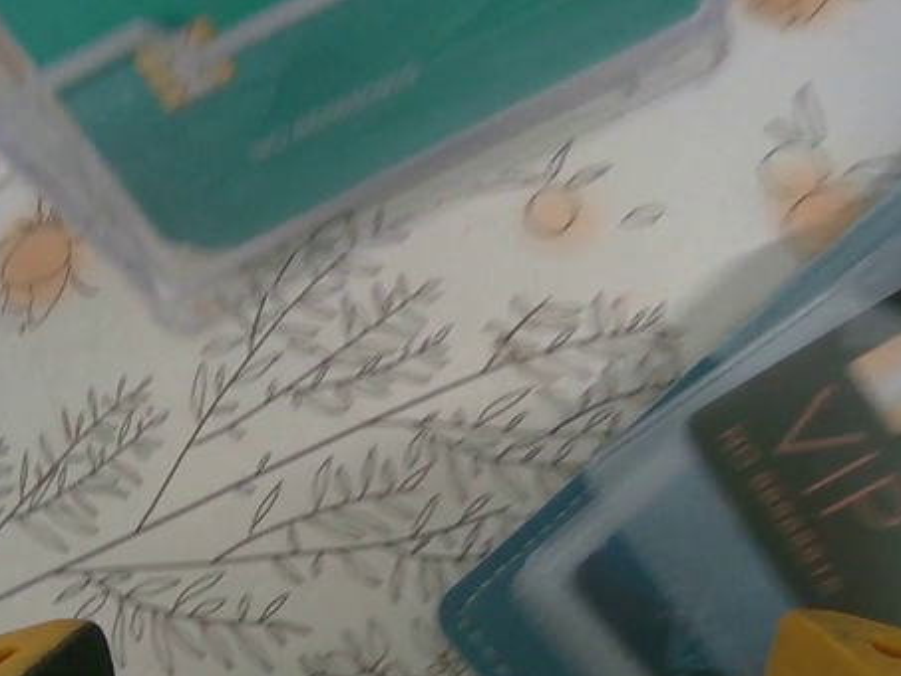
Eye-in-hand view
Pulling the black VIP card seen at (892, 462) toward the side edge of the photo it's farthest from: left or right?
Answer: left
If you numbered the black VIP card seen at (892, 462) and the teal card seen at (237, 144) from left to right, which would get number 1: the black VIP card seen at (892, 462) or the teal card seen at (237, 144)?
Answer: the teal card
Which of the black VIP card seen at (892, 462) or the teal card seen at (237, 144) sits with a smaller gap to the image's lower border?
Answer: the black VIP card
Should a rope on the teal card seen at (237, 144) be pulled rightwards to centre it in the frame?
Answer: yes
